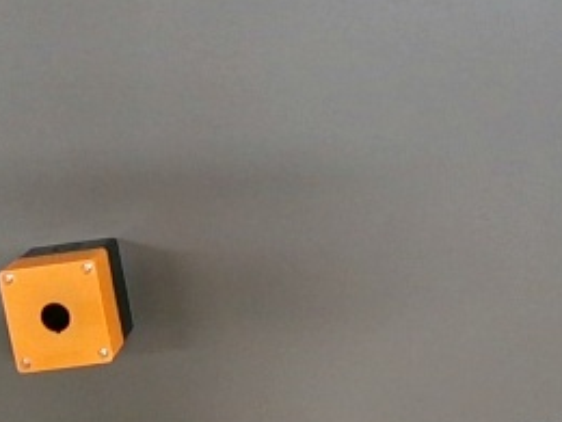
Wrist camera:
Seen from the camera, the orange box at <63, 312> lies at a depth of 0.62 m.
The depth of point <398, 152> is 0.62 m.
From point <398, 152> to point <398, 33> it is 0.09 m.
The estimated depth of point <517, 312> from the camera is 0.65 m.
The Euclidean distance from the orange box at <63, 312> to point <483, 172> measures 0.32 m.
